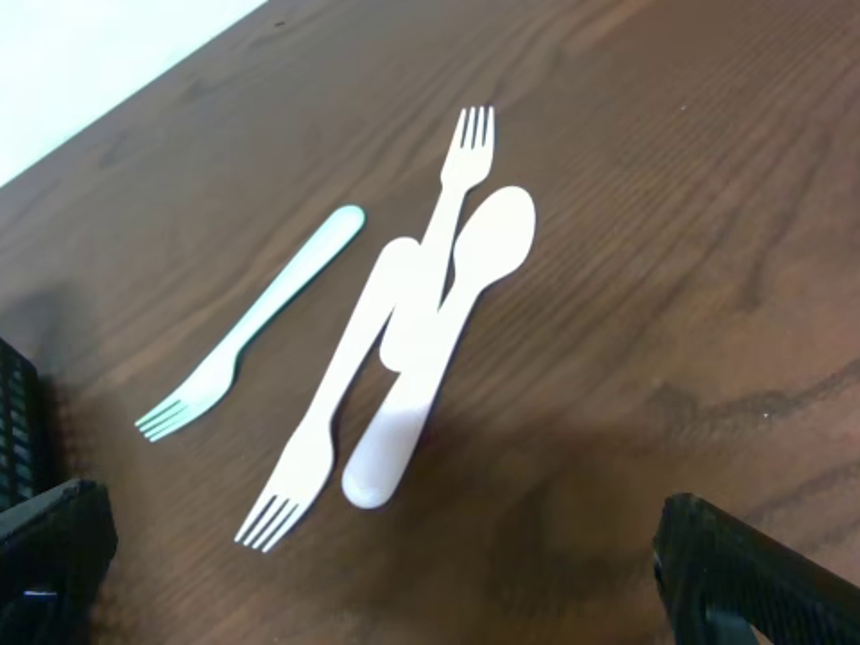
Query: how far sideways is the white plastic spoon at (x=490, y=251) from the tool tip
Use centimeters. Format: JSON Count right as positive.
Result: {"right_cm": 5.1}
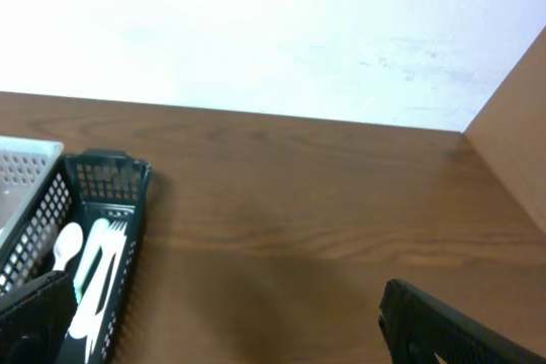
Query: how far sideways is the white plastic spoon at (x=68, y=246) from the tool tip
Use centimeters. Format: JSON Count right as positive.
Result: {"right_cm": -20.4}
